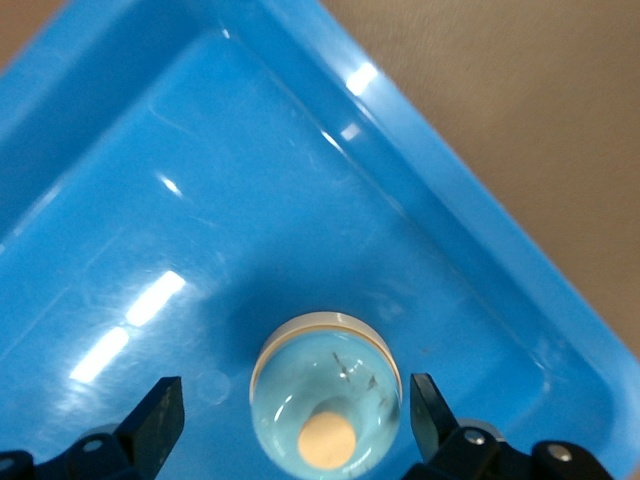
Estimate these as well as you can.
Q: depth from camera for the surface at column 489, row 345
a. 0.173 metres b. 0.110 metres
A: a
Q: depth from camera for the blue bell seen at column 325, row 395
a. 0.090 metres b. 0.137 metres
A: b
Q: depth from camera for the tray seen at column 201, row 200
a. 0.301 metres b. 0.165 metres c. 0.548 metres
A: b
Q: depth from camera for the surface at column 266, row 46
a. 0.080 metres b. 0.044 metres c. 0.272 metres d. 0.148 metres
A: d
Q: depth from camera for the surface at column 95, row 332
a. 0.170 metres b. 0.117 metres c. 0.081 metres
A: a
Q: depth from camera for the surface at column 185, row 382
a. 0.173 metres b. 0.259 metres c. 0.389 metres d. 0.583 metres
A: a
